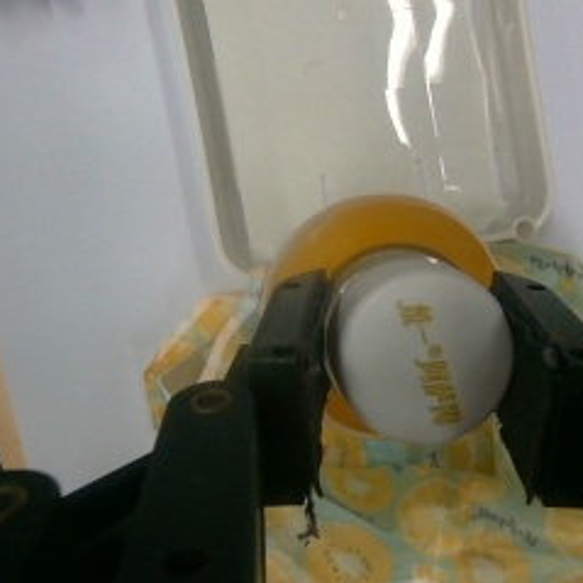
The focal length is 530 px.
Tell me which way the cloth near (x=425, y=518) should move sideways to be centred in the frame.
left
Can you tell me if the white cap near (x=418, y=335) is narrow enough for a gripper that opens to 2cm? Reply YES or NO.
NO
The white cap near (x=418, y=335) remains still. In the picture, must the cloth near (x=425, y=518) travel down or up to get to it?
up
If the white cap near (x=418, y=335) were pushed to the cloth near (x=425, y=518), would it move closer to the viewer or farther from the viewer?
farther
